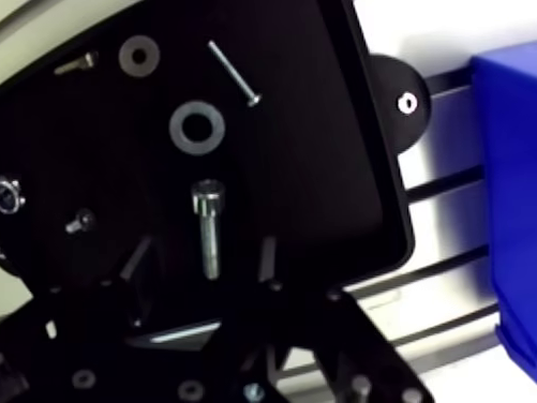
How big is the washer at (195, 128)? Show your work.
Actual size ≈ 2.4 cm
Edges: (169, 128), (224, 128)
Size in pixels = 224 - 169 = 55 px
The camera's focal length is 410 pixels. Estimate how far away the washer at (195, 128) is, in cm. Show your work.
Depth = focal length × actual size / size in pixels = 410 × 2.4 / 55 = 17.9 cm
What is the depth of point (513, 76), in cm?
12.6
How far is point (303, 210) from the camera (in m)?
0.189
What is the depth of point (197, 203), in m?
0.173
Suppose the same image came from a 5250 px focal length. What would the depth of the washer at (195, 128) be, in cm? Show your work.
Depth = focal length × actual size / size in pixels = 5250 × 2.4 / 55 = 229.1 cm
